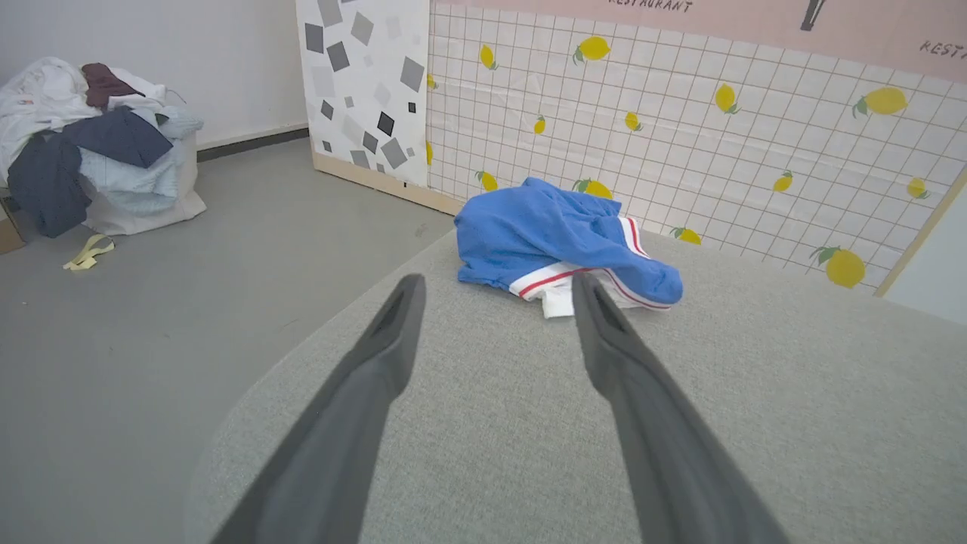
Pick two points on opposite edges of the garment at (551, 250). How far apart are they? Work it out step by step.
Real span: about 22.3 cm
Endpoints: (454, 222), (682, 289)
Apparent span = sqrt((682 - 454)^2 + (289 - 222)^2) = 238 px
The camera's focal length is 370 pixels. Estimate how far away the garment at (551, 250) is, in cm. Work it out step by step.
Depth = focal length * real span / apparent span = 370 * 22.3 / 238 = 34.7 cm
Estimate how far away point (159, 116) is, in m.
0.98
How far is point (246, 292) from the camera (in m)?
0.93
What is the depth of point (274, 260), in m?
1.04
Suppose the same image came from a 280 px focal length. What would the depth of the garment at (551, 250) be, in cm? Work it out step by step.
Depth = focal length * real span / apparent span = 280 * 22.3 / 238 = 26.2 cm
